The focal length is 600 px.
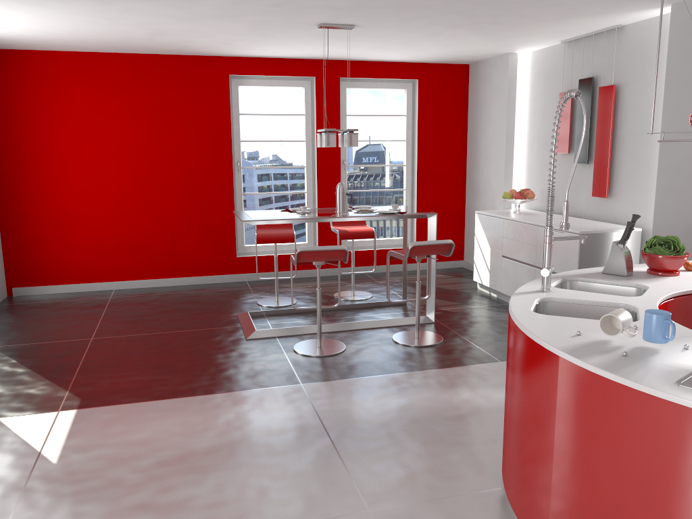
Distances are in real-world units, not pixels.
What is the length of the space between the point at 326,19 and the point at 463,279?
3590mm

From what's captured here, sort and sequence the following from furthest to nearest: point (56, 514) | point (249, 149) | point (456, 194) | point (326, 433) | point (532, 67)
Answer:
point (456, 194) > point (249, 149) > point (532, 67) > point (326, 433) > point (56, 514)

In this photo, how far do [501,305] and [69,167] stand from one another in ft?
15.8

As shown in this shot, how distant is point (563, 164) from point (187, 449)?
4.72 meters

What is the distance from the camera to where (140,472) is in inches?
116

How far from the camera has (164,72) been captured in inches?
260

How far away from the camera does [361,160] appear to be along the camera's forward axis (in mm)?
7509

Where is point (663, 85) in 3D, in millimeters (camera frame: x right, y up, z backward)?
(2563, 1406, -4842)

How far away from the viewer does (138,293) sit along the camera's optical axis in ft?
21.8

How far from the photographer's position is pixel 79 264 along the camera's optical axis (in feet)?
22.0

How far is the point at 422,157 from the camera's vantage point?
24.9ft

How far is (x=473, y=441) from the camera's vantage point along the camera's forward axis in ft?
10.6

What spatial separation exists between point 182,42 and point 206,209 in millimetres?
1895

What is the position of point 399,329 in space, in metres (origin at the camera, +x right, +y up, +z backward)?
(0.47, -0.61, -5.25)

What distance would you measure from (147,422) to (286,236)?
2.78 m

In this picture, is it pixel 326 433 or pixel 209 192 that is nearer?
pixel 326 433

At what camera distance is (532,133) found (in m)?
6.66

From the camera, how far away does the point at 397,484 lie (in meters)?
2.82

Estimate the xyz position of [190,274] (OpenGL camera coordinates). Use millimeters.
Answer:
(-1829, -171, -7066)

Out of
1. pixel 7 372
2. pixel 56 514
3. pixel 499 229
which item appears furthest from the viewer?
pixel 499 229

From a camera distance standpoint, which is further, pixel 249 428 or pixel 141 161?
pixel 141 161

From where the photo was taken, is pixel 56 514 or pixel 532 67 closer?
pixel 56 514

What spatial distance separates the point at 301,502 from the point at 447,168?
5.71 metres
